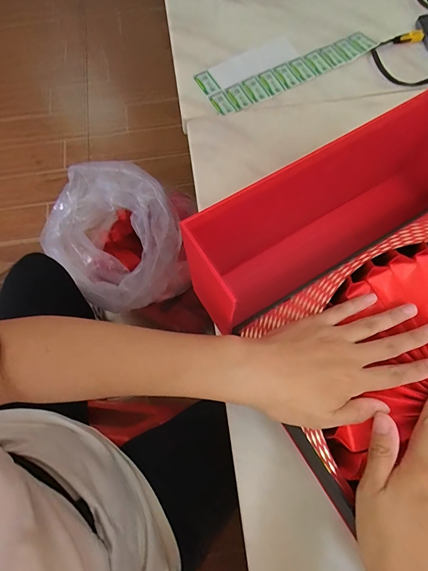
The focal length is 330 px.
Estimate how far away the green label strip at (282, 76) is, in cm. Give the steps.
Opposite edges: (209, 100), (361, 32)
Real size: about 25.0 cm
Size in pixels = sqrt((361 - 209)^2 + (100 - 32)^2) = 167 px
Depth = focal length * real size / size in pixels = 330 * 25.0 / 167 = 49.4 cm
